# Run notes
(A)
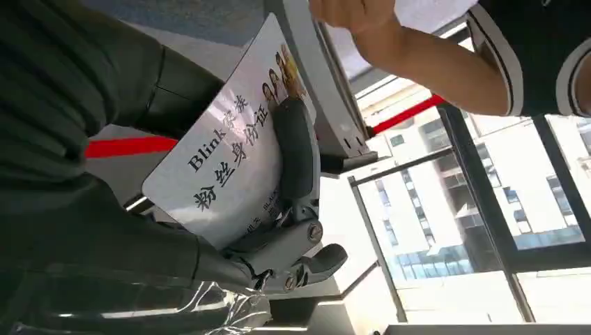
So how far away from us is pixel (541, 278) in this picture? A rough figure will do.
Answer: 2.7 m.
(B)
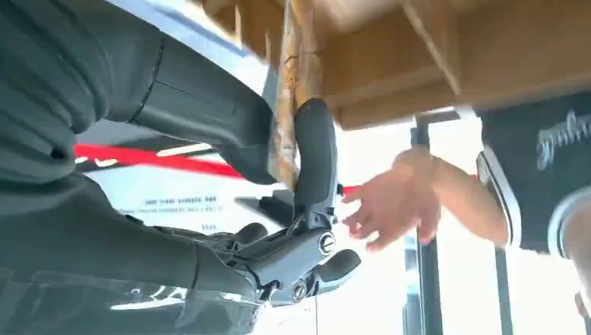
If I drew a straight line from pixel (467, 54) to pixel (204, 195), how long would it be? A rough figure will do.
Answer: 3.4 m.
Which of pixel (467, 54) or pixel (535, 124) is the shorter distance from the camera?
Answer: Pixel (467, 54).
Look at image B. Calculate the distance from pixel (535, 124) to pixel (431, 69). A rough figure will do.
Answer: 0.6 m.
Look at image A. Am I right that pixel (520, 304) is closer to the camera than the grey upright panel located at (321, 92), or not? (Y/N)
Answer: N.
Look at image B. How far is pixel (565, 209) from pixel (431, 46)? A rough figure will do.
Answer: 0.7 m.
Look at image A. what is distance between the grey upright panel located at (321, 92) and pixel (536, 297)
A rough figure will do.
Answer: 3.0 m.
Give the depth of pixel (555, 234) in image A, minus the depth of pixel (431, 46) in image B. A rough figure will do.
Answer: 2.4 m.
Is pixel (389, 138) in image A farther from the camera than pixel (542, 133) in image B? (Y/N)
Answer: Y.
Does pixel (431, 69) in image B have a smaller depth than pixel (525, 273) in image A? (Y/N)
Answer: Y.
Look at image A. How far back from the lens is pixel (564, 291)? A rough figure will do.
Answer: 2.6 m.
